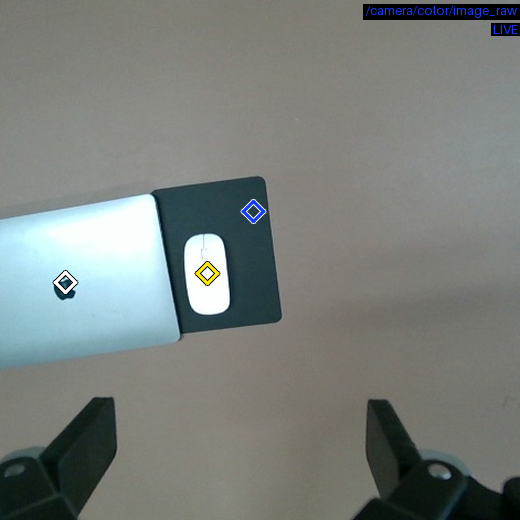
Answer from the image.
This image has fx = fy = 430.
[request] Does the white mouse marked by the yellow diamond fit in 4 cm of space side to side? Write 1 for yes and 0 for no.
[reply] 0
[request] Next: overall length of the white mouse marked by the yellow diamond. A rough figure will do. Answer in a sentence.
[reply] The true length of the white mouse marked by the yellow diamond, not its pixel size, is 11 cm.
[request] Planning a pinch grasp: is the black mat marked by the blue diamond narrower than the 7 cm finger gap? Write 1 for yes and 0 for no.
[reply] 0
